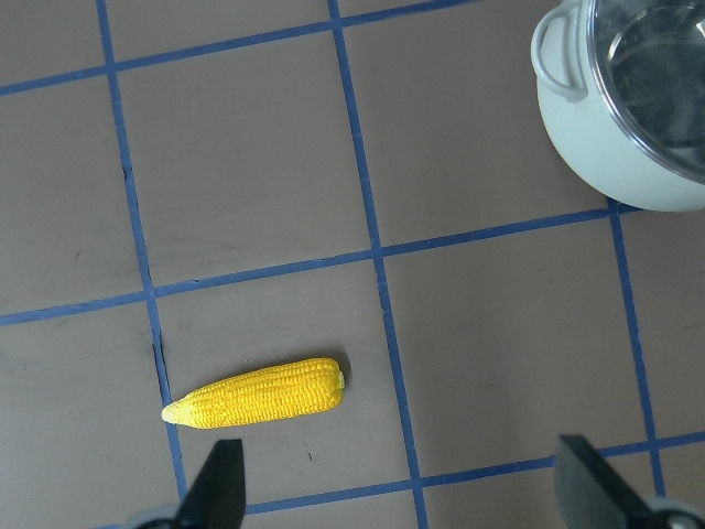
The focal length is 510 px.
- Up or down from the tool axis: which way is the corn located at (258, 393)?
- down
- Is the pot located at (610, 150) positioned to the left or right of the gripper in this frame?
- right
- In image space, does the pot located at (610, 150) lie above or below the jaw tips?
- above
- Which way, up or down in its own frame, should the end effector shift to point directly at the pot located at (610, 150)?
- up
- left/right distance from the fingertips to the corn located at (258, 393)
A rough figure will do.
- 0.10 m left
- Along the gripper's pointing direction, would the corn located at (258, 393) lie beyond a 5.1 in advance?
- yes
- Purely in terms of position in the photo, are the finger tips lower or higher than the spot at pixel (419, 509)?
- higher
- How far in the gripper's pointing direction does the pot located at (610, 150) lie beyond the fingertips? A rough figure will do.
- 0.26 m
